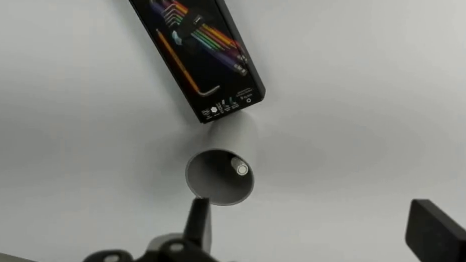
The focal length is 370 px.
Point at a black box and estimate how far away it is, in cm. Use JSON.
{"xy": [184, 14], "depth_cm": 43.4}
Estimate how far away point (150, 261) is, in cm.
11.6
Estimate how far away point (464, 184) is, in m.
0.546
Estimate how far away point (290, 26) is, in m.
0.460
